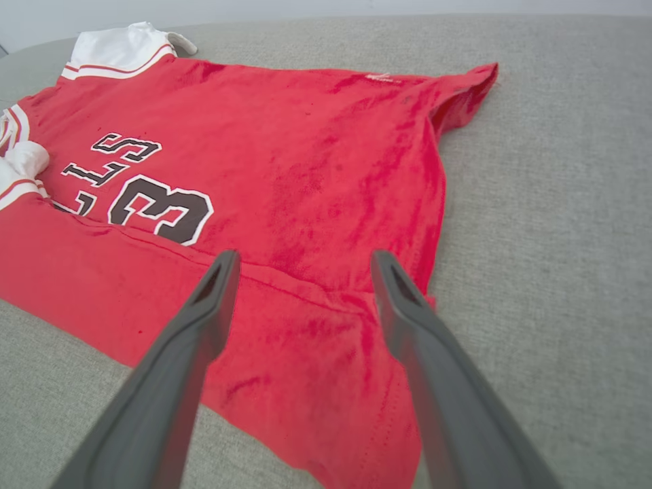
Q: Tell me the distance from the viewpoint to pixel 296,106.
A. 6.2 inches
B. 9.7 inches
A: B
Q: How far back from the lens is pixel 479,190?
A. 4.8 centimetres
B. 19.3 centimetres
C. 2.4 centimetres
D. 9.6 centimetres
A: B
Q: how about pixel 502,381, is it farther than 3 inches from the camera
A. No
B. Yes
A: B
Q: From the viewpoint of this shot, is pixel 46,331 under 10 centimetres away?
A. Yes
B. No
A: B
